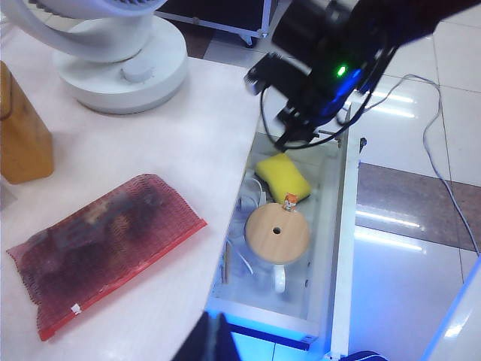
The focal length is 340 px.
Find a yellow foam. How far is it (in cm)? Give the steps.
Pixel: (276, 169)
Edges: (270, 188), (296, 169)
Size in the image = √((296 - 270)² + (188 - 169)²) = 32 px
Actual size ≈ 6.4 cm
Depth = focal length × actual size / size in the image = 340 × 6.4 / 32 = 68.0 cm
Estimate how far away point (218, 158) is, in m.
0.504
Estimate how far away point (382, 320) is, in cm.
111.1
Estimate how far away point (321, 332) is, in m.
0.455
